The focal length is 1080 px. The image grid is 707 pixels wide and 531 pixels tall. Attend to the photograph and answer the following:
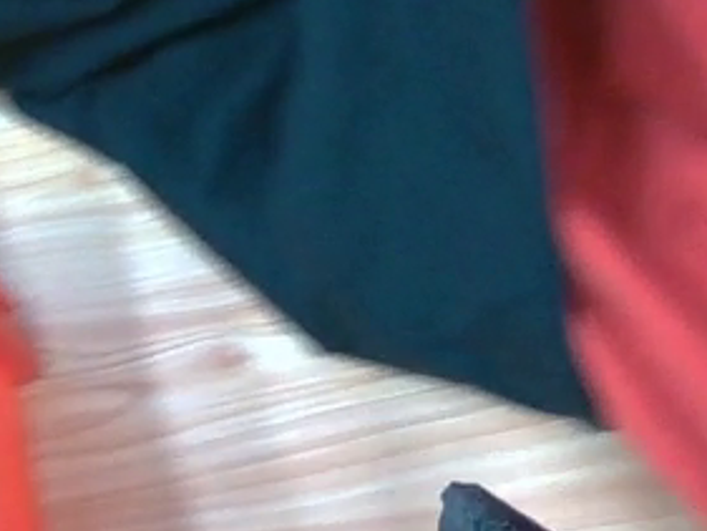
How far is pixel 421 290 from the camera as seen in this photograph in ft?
0.901

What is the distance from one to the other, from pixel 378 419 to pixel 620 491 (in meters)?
0.067

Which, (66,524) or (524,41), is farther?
(66,524)

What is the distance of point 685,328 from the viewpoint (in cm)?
22.0

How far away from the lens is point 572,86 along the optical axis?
0.299 m

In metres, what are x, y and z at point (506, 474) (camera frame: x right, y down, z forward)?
(0.041, 0.057, 0.299)

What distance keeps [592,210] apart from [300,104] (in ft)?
0.261

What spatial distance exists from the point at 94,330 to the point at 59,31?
0.308 feet

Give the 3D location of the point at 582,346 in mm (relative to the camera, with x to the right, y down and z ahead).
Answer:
(51, 19, 254)

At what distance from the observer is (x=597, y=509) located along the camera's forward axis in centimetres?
29.3

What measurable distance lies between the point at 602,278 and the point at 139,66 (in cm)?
18.1

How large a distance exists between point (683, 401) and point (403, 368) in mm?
99

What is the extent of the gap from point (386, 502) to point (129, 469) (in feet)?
0.248

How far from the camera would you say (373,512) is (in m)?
0.297

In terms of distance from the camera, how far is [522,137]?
0.791 ft

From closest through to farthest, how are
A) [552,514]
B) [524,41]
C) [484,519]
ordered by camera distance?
[484,519]
[524,41]
[552,514]

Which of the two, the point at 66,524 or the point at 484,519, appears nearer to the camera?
the point at 484,519

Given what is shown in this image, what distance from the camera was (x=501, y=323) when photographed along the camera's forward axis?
0.265 m

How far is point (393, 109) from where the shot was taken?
27.3 cm

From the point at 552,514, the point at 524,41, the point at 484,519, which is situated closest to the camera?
the point at 484,519

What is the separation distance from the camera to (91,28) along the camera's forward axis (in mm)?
342

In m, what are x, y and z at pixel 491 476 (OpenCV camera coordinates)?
(0.037, 0.058, 0.299)
